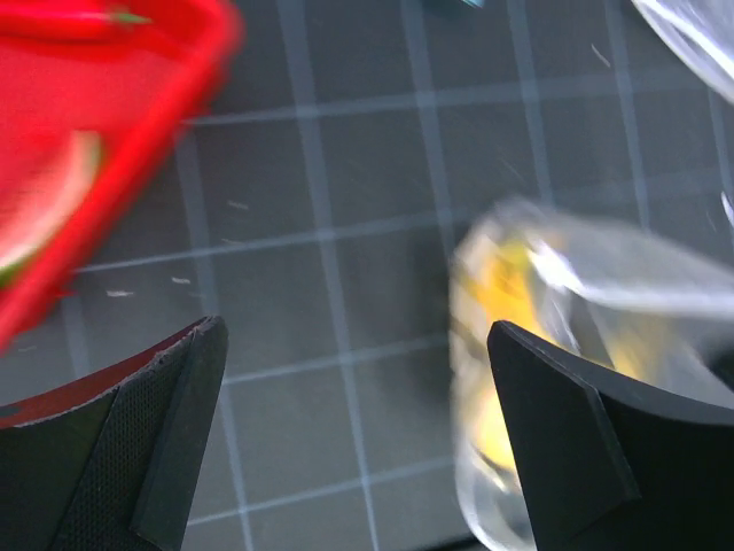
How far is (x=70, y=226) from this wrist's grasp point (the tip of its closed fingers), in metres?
0.234

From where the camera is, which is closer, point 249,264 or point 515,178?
point 249,264

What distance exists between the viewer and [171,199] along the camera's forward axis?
368 millimetres

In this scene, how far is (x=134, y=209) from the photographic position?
0.362m

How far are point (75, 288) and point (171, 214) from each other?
9.4cm

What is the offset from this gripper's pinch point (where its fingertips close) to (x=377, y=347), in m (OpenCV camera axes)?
(0.012, 0.042, 0.245)

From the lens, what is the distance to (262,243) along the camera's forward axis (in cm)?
37.9

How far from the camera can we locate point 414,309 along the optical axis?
1.315 ft

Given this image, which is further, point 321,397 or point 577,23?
point 577,23

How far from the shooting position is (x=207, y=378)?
0.132 meters

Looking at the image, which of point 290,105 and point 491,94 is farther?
point 491,94

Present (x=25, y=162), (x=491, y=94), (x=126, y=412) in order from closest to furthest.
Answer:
(x=126, y=412)
(x=25, y=162)
(x=491, y=94)

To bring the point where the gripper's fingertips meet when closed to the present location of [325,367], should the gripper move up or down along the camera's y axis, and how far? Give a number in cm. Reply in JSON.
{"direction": "down", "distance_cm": 5.9}

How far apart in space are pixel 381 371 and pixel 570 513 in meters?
0.304

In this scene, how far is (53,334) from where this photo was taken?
0.349 metres

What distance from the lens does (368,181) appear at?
397mm

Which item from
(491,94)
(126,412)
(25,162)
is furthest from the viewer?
(491,94)

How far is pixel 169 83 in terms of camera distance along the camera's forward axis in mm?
365

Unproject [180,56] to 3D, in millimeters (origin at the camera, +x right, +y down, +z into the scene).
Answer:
(-154, -181, 366)

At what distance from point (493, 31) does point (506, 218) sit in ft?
0.582

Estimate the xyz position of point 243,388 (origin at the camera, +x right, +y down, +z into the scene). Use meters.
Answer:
(-0.103, 0.092, 0.374)

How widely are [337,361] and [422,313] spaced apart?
0.085 m

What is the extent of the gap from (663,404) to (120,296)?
0.376m

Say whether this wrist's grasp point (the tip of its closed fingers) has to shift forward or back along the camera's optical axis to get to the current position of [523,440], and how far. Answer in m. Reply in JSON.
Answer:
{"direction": "back", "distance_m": 0.029}

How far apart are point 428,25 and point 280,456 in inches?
15.88

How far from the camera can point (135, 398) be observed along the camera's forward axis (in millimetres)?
90

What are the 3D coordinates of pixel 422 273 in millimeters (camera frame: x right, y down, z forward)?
(49, -4, 403)
